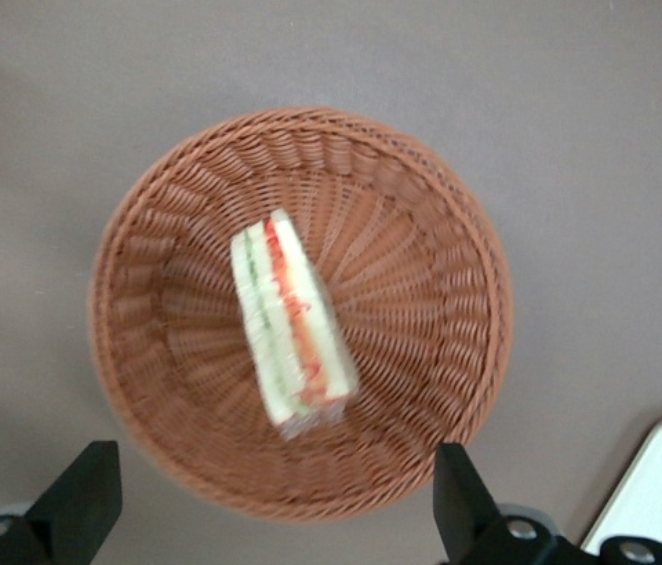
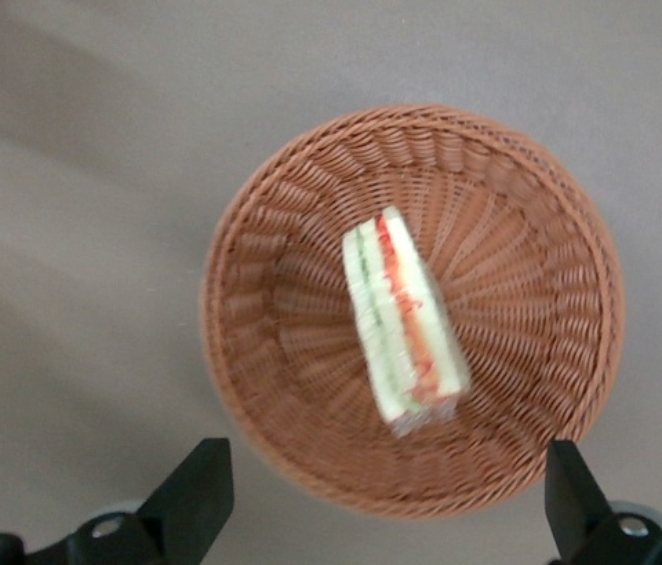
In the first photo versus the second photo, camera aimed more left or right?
right

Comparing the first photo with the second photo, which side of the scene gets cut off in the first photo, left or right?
left

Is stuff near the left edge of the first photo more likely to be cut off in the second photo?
no

